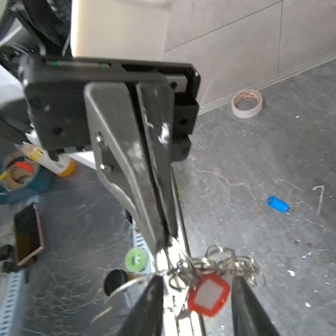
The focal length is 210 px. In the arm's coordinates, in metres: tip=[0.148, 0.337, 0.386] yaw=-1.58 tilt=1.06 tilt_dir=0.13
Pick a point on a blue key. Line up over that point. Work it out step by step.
Blue key: pixel (278, 204)
Spot straight below the gripper: (197, 286)
Error right in the image ≈ 0.104 m
Error up in the image ≈ 0.180 m
Image right, in the arm's axes = (cos(yaw), sin(yaw)) = (cos(-1.58), sin(-1.58)) = (-0.009, -1.000)
Image up, in the arm's axes = (-sin(yaw), cos(yaw)) = (1.000, -0.009)
Move = error right × image right + error up × image up = 0.104 × (-0.009, -1.000) + 0.180 × (1.000, -0.009) = (0.179, -0.106) m
Goal = tip + move = (0.148, 0.337) + (0.179, -0.106) = (0.327, 0.231) m
Distance to move = √(0.179² + (-0.106)²) = 0.208 m
Lined up to begin with (within 0.02 m)? 0.208 ≥ 0.02, so no
